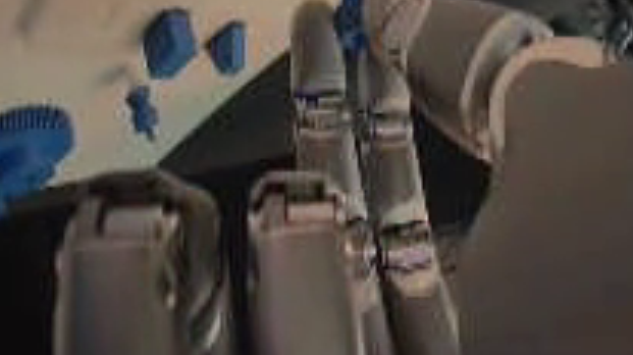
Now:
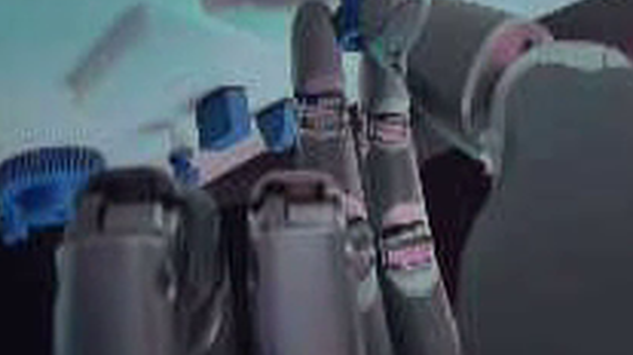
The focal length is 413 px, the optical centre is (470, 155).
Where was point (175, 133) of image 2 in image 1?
[130, 74]
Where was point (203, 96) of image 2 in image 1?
[147, 24]
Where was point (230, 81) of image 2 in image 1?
[170, 2]
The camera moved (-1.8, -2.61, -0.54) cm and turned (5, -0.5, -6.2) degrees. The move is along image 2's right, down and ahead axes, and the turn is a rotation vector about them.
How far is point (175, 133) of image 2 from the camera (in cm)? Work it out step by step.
Same point in image 1: (130, 74)
Lens distortion: too large to triangulate
Estimated depth ~ 17.4 cm
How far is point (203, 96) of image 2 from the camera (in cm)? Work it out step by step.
Same point in image 1: (147, 24)
Lens distortion: too large to triangulate
Estimated depth ~ 15.0 cm
